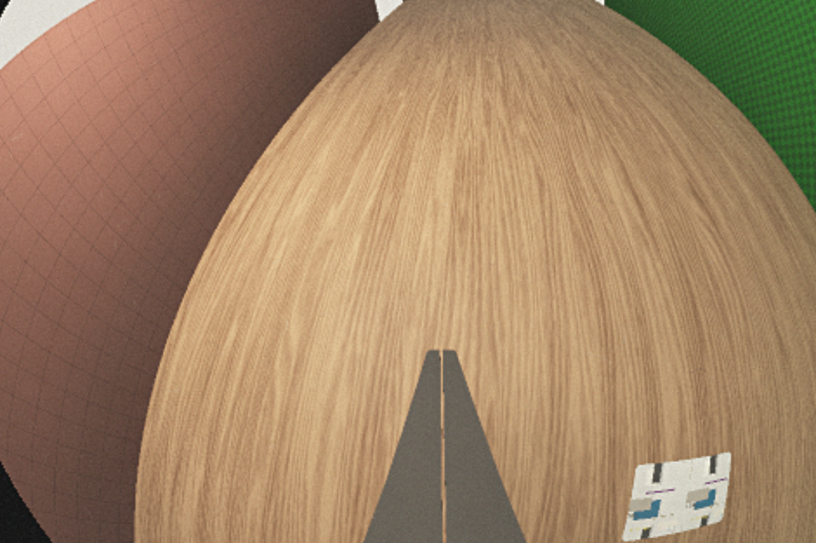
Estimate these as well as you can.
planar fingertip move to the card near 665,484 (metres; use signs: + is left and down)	(-0.143, 0.100)
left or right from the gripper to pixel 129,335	left
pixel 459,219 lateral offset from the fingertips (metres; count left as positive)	-0.017
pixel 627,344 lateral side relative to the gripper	right
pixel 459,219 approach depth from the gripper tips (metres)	0.154
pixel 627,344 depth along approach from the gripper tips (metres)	0.043
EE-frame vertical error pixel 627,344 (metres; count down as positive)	0.044
